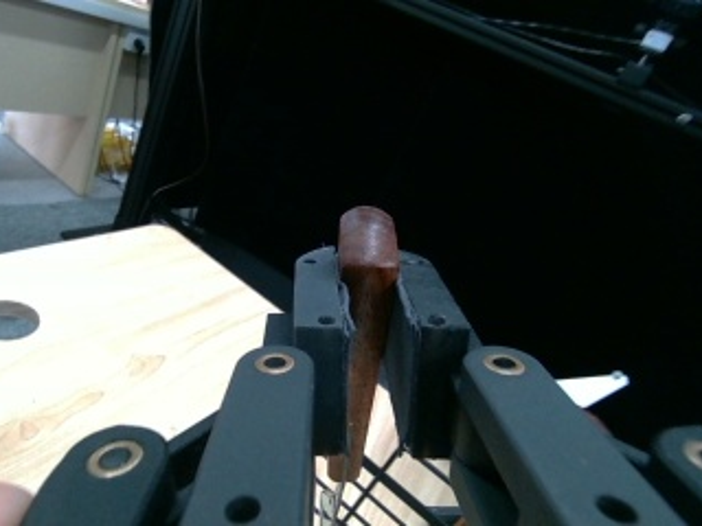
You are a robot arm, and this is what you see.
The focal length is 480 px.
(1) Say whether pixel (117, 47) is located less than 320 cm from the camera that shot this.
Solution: yep
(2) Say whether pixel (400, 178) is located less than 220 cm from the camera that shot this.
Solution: yep
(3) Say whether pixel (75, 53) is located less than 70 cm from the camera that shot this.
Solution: nope
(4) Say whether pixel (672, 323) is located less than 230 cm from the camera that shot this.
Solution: yep
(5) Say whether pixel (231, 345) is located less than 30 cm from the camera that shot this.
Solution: nope
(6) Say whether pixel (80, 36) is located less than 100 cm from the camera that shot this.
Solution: nope
